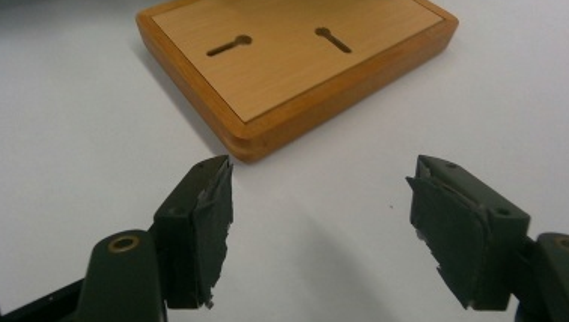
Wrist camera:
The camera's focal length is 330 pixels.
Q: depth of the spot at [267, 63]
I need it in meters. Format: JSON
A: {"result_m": 0.178}
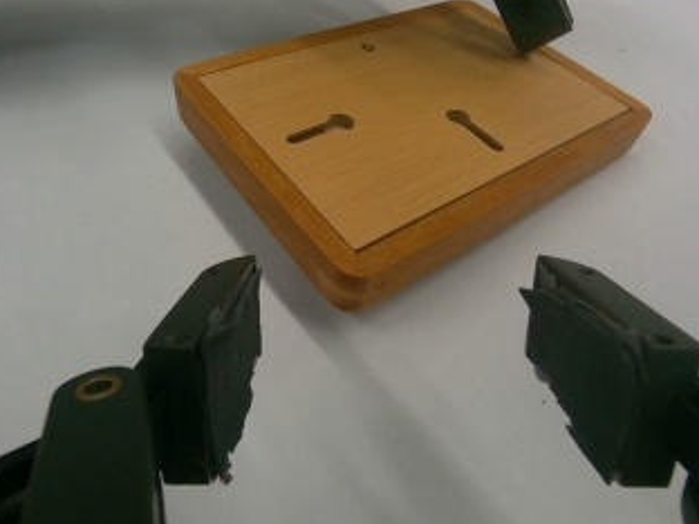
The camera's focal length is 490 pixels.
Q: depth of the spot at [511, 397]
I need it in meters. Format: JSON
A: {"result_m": 0.157}
